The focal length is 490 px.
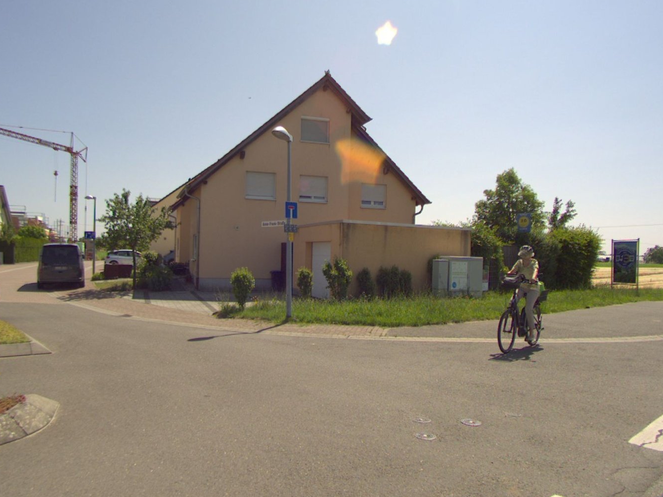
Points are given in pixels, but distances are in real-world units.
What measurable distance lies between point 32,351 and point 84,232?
21808 mm

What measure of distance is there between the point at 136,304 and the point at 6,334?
347 inches

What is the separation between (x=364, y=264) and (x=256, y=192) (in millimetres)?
7966

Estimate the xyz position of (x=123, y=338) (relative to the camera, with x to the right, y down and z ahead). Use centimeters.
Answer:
(-408, 169, 924)

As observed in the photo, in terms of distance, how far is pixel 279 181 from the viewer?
22.8 m

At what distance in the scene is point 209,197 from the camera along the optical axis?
849 inches

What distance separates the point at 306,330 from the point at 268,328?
108 cm

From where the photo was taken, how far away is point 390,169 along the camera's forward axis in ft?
86.3

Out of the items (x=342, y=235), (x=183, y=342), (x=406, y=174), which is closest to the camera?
(x=183, y=342)

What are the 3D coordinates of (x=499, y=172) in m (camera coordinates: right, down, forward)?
(8.06, -3.52, 25.17)

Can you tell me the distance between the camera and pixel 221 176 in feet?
71.5

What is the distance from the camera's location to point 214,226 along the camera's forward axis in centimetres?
2169

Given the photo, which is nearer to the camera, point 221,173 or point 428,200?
point 221,173

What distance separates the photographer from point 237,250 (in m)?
22.1

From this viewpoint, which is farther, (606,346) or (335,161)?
(335,161)

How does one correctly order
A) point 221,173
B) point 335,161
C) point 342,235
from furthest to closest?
1. point 335,161
2. point 221,173
3. point 342,235

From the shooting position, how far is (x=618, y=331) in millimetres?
11528

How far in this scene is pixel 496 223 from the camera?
2148cm

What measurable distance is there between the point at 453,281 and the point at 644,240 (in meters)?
13.9

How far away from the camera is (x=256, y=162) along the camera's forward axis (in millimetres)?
22395

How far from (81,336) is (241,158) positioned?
14022mm

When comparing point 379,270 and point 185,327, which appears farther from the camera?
point 379,270

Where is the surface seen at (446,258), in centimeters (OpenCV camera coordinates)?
(400, 33, 1802)
